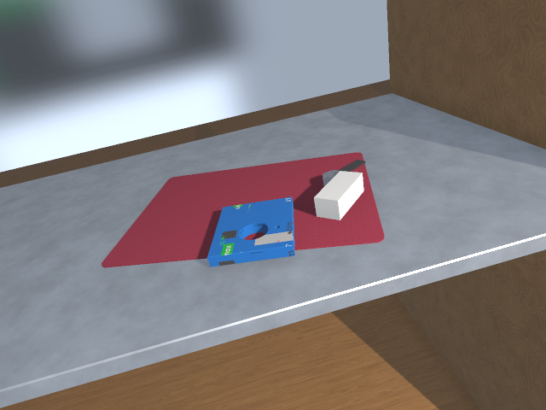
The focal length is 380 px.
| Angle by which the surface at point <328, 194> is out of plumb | 90° |
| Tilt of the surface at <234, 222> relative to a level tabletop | 0° |
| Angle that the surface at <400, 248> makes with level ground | 0° |
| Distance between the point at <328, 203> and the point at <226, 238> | 17.0 cm |
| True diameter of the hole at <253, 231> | 4.7 cm |
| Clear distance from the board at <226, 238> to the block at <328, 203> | 3.8 cm |
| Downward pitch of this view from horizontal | 28° |
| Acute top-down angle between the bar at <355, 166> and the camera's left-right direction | 39° |
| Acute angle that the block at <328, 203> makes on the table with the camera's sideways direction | 57° |
